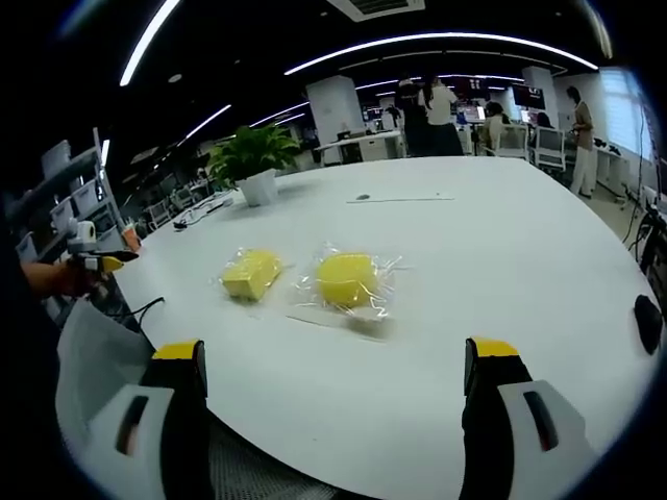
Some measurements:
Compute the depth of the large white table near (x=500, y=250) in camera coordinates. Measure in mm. 281
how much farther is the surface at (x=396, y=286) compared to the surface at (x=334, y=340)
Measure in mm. 50
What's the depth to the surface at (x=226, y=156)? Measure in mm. 704
